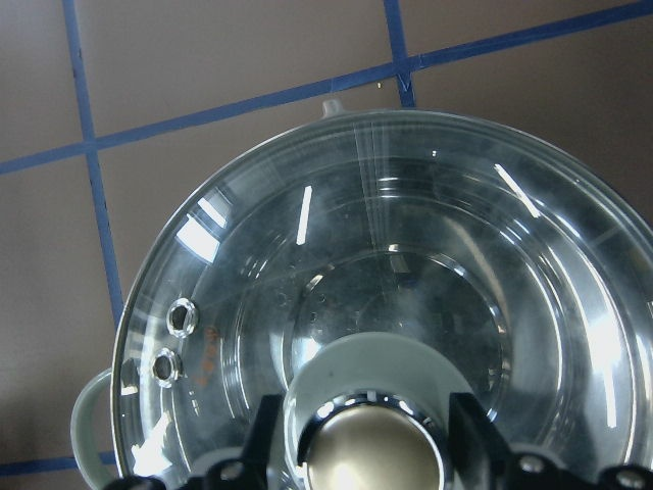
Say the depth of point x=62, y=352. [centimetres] About 36.6 centimetres.
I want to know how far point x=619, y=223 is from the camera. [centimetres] 18.2 centimetres or so.
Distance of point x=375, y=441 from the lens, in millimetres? The depth is 136 millimetres.
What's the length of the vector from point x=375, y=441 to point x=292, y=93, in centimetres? About 26.4 centimetres, straight-line.
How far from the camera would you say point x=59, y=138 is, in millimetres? Depth: 369 millimetres.
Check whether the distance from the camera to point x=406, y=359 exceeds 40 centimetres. No
